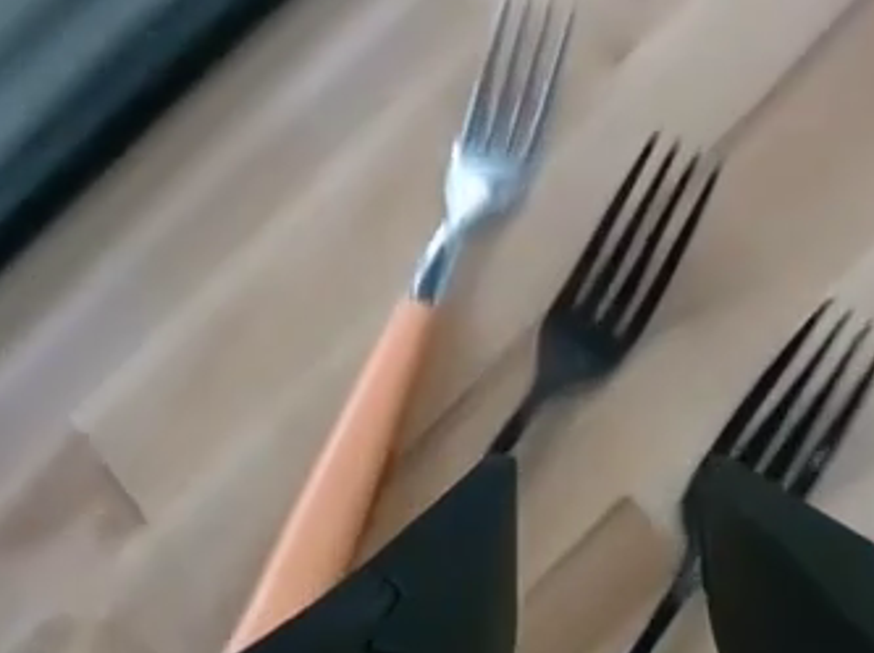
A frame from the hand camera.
What about the black fork at <618, 271>, within 82 millimetres of the jaw tips? Return a boolean.
Answer:
False
